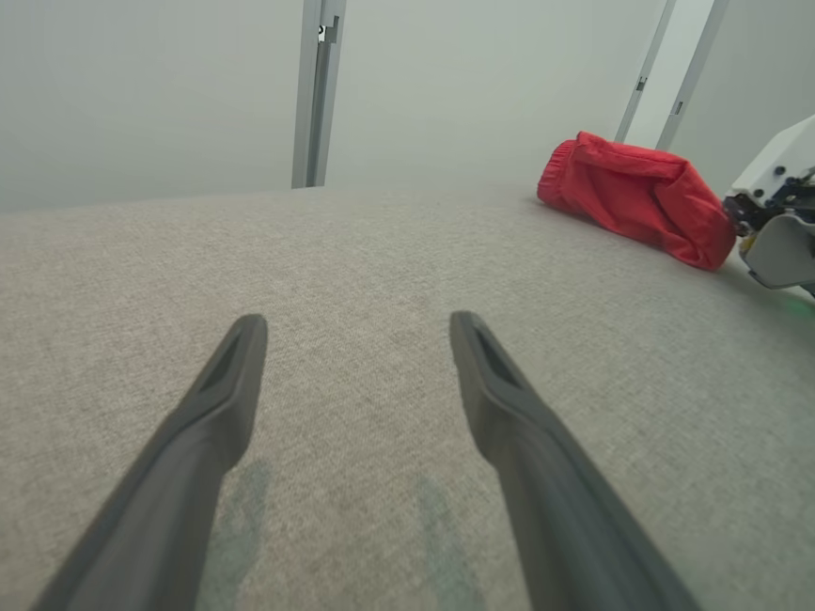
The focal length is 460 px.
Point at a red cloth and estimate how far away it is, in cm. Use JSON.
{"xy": [622, 184], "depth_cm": 35.8}
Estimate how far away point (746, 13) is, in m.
0.948
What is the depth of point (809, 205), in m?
0.272
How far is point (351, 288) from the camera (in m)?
0.218
